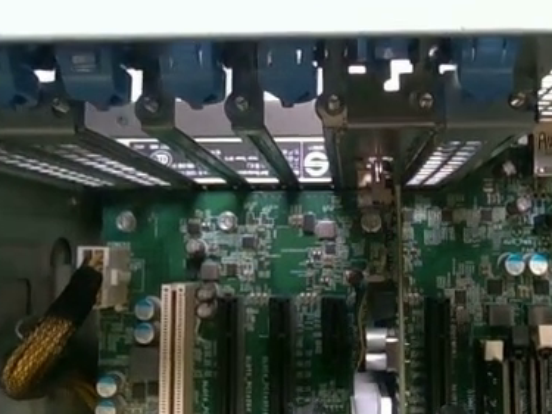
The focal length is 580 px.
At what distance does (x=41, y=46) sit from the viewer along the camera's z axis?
13.0 centimetres

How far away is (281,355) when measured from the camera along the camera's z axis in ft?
0.76

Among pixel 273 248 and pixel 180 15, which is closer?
pixel 180 15

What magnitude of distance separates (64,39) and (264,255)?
0.15 metres

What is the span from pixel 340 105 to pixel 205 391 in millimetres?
149

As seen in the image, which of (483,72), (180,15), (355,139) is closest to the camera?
(180,15)

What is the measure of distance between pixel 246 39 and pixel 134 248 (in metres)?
0.17

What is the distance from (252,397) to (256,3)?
0.584ft

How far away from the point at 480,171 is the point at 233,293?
0.366 ft

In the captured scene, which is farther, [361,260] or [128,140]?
[361,260]

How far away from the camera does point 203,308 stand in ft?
0.76

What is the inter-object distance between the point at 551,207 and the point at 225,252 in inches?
5.23

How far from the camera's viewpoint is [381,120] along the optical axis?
0.12 m

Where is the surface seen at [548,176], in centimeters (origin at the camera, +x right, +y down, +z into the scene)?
(10.4, -1.2, 21.3)

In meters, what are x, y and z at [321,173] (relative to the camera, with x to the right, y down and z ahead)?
(0.019, -0.014, 0.237)

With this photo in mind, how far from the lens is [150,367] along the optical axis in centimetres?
23.3

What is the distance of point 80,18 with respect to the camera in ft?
0.30

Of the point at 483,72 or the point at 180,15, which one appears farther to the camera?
the point at 483,72

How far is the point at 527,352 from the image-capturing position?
0.688 ft

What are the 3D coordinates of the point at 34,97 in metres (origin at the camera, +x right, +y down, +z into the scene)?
(-0.052, -0.024, 0.131)

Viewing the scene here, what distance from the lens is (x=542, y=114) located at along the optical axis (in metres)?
0.19

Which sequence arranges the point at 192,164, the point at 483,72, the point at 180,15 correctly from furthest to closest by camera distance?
the point at 192,164 → the point at 483,72 → the point at 180,15

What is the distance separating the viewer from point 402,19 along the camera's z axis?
0.281 feet
